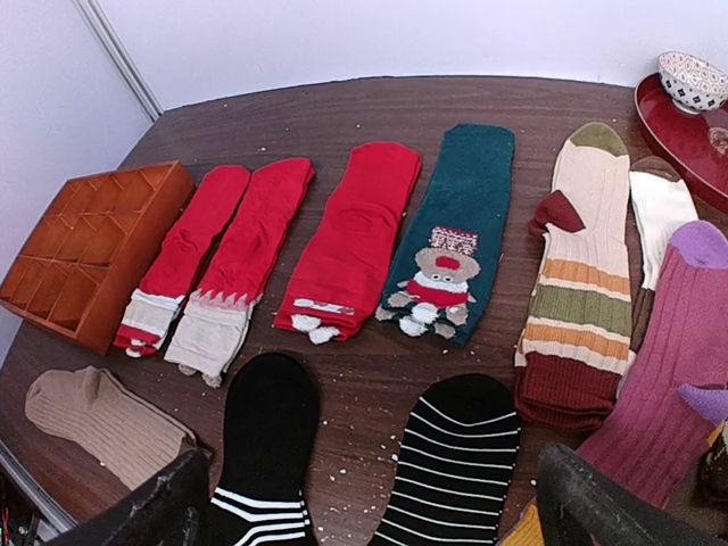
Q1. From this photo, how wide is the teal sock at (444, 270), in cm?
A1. 8.4 centimetres

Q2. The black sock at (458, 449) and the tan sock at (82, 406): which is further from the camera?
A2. The tan sock

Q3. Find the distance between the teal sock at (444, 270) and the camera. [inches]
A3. 12.9 inches

